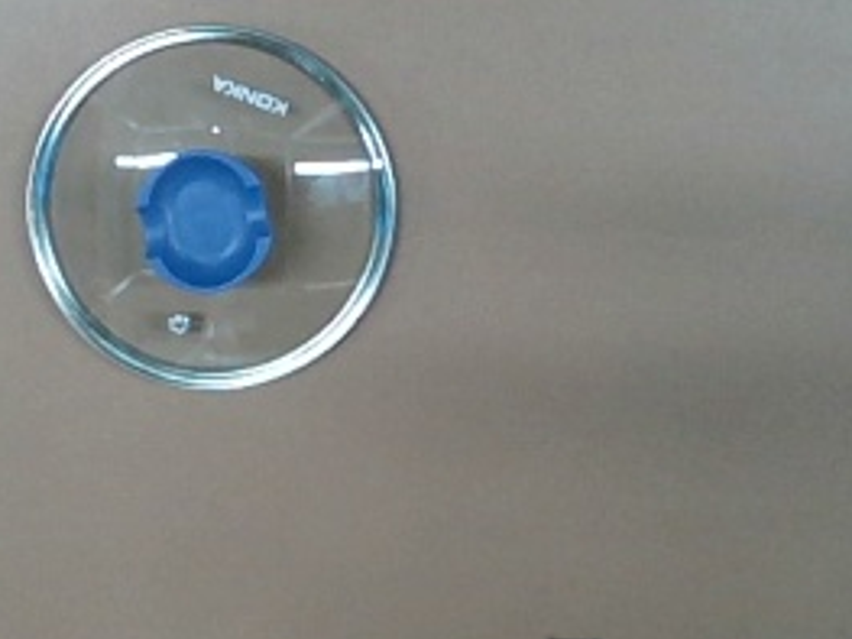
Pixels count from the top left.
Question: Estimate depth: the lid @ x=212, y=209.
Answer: 53.7cm

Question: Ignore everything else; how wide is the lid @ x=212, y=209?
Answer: 17.2cm

